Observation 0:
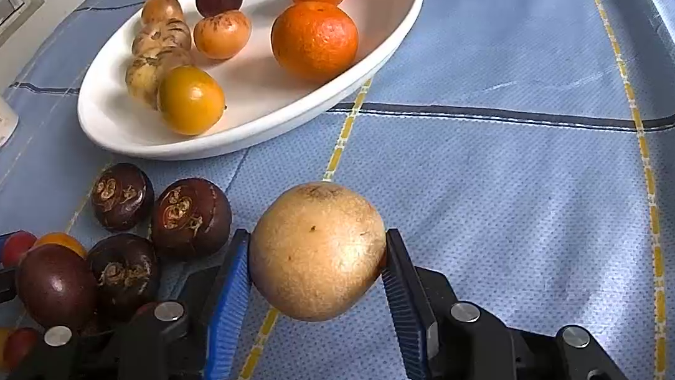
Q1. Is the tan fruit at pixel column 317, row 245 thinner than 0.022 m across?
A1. No

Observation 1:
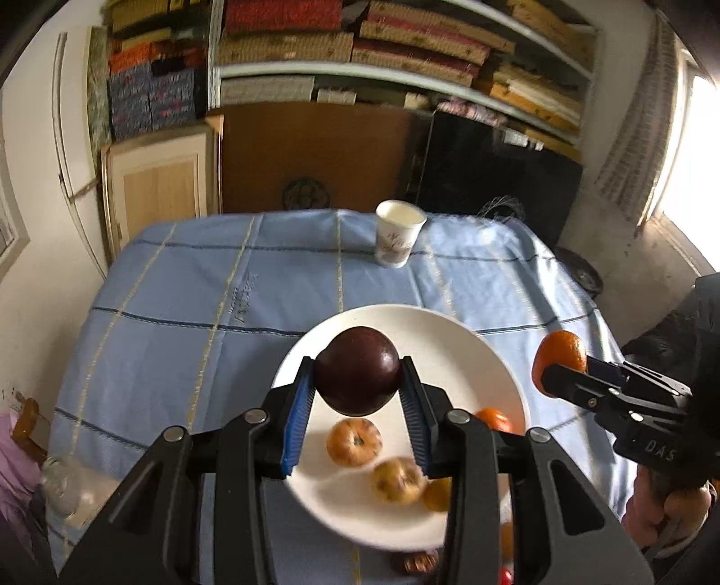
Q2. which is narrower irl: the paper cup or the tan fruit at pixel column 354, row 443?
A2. The tan fruit

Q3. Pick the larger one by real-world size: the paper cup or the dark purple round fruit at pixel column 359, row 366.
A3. The paper cup

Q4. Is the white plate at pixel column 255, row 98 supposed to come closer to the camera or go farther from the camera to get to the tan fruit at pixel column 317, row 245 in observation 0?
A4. Closer

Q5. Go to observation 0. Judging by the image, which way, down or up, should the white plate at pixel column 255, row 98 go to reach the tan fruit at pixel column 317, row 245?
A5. Down

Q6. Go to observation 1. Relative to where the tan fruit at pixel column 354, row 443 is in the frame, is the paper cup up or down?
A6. Up

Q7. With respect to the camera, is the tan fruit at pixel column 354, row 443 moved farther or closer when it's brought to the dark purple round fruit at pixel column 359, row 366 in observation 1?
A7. Closer

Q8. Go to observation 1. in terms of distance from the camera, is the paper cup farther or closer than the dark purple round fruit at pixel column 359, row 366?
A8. Farther

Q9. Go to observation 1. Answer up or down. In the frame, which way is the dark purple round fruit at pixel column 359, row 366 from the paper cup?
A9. Down

